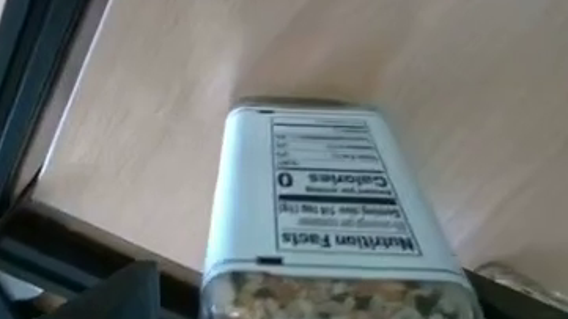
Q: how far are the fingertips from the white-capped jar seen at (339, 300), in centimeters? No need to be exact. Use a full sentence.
The white-capped jar seen at (339, 300) lies roughly 4 cm from the fingertips.

